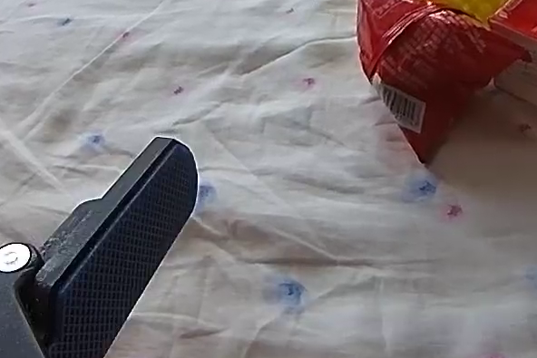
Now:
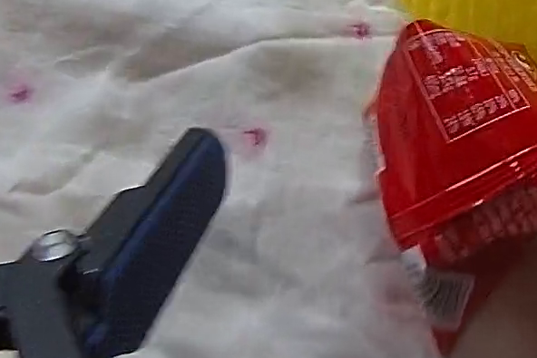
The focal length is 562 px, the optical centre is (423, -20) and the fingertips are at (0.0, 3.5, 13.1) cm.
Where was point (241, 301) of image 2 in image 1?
[300, 147]
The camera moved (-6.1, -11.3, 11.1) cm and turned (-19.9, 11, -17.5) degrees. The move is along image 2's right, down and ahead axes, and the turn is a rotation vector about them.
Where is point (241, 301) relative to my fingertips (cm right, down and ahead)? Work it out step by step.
Match in image 1: (300, 147)
Lens distortion: too large to triangulate
Estimated depth ≈ 11.9 cm
Right of the camera ≈ -4.6 cm
Down from the camera ≈ 8.1 cm
From the fingertips = (right, down, depth) - fingertips = (-4.6, 8.1, 11.9) - (0.0, 3.5, 13.1) = (-4.6, 4.6, -1.2) cm
Between the fingers? no
